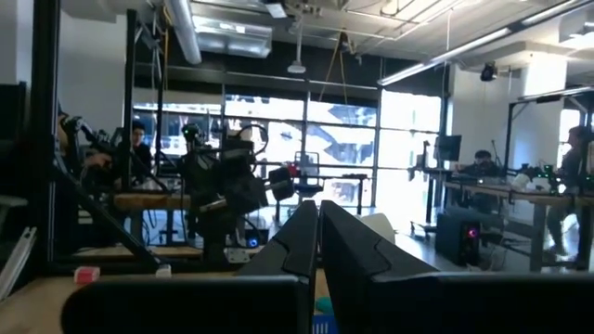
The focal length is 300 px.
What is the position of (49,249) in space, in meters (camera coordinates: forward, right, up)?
(0.641, -0.525, -0.180)

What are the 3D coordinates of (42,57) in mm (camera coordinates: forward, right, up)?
(625, -527, 224)

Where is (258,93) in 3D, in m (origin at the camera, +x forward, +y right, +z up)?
(4.555, -0.551, 1.077)

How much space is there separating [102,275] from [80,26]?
390.7 cm

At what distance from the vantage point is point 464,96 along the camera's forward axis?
4.58 m

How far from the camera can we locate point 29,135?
62.0 cm

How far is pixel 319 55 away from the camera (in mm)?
4696

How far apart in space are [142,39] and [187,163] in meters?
1.72

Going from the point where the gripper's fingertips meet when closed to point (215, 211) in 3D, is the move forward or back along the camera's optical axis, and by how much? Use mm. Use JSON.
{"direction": "forward", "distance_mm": 442}

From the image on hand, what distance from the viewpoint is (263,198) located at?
1.799 feet

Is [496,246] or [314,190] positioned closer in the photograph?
[496,246]

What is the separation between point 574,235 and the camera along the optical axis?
9.670ft

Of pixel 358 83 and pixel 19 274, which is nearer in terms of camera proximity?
pixel 19 274

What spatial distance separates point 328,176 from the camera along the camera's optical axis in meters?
4.69

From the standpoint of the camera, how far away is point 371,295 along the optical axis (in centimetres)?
5.6

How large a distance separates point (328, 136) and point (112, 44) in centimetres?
306.0

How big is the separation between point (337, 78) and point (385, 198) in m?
2.04

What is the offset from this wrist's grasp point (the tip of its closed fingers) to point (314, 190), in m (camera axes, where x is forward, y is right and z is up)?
(4.515, 0.277, -0.372)

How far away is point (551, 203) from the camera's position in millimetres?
2724

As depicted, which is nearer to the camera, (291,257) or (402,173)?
(291,257)

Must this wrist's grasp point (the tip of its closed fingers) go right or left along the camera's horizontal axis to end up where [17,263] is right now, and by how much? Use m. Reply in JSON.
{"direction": "left", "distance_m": 0.549}

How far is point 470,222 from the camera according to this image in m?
3.27

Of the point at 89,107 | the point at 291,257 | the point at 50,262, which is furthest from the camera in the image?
the point at 89,107

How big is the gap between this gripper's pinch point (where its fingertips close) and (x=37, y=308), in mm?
655

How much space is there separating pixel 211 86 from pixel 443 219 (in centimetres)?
357.5

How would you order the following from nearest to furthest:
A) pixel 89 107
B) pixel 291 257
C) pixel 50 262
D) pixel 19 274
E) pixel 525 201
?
pixel 291 257 → pixel 19 274 → pixel 50 262 → pixel 525 201 → pixel 89 107

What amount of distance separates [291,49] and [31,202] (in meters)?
4.42
